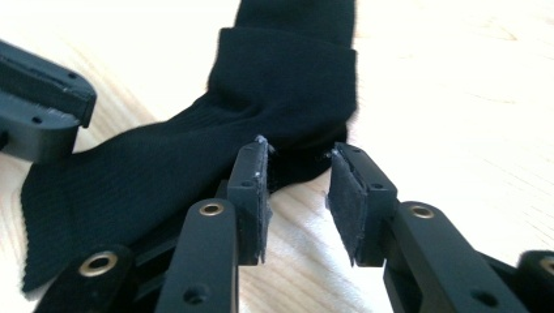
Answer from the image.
more distant of point (422, 18) / point (233, 205)	point (422, 18)
more distant of point (203, 213) / point (519, 22)	point (519, 22)
more distant of point (481, 26) / point (491, 112)	point (481, 26)
point (116, 102) range from camera	0.178 m
